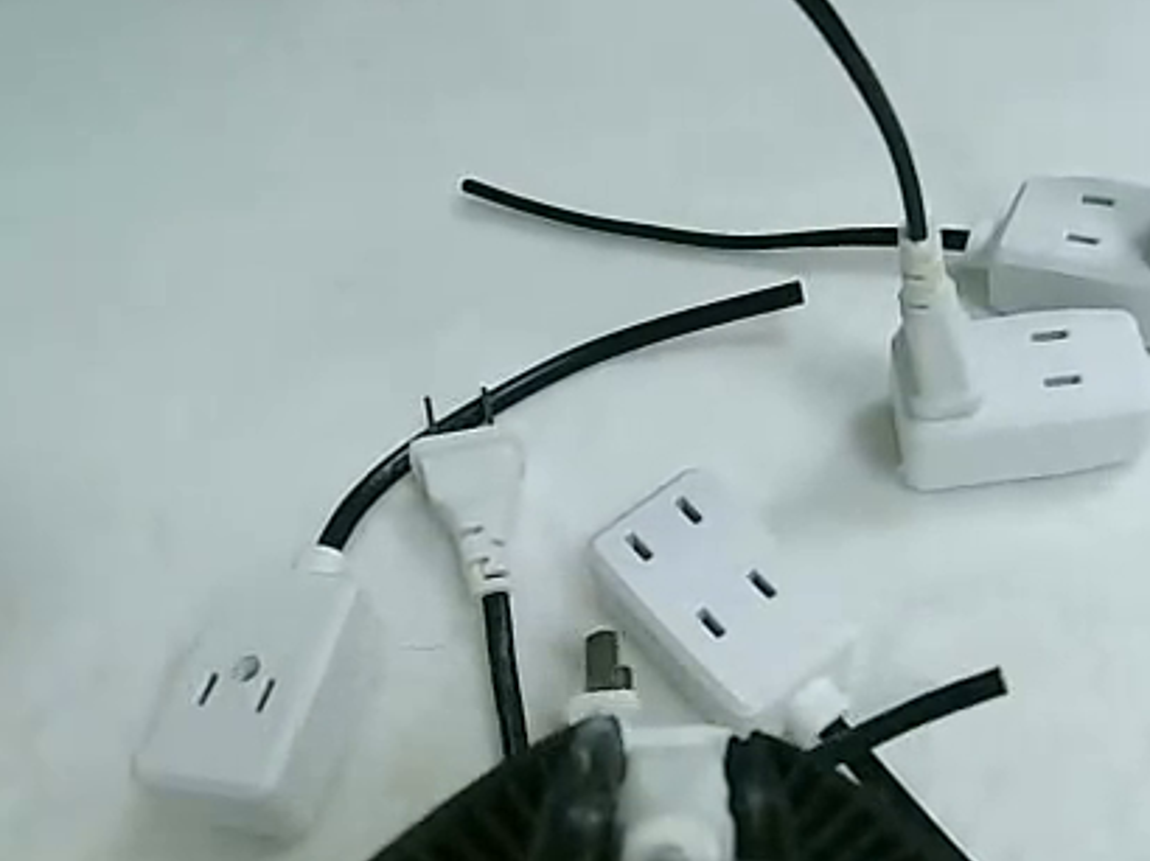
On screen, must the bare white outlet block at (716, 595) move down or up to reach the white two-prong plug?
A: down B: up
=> A
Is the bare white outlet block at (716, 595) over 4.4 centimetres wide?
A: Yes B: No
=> B
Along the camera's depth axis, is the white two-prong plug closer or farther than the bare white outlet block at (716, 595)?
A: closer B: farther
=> A
